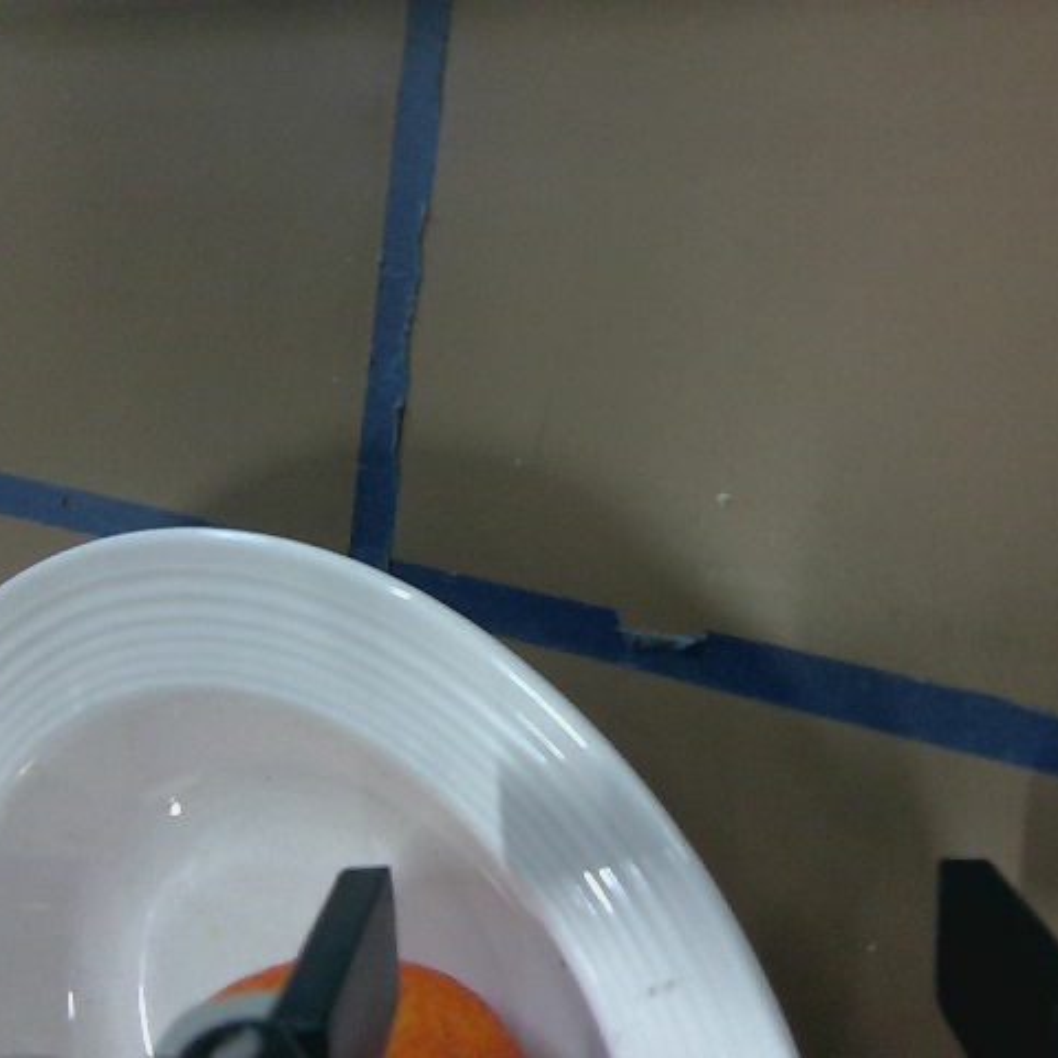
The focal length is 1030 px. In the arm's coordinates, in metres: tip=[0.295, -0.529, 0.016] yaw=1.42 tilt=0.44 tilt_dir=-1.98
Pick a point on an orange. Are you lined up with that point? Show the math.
Orange: pixel (444, 1019)
Going straight down, the gripper lands at: (659, 898)
Error right in the image ≈ -0.043 m
Error up in the image ≈ -0.029 m
Image right, in the arm's axes = (cos(yaw), sin(yaw)) = (cos(1.42), sin(1.42)) = (0.150, 0.989)
Image up, in the arm's axes = (-sin(yaw), cos(yaw)) = (-0.989, 0.150)
Move = error right · image right + error up · image up = -0.043 · (0.150, 0.989) + (-0.029) · (-0.989, 0.150) = (0.022, -0.047) m
New position = tip + move = (0.295, -0.529) + (0.022, -0.047) = (0.317, -0.576) m
Length of the move = √(0.022² + (-0.047)²) = 0.052 m
Lined up (within 0.02 m)? 0.052 ≥ 0.02, so no
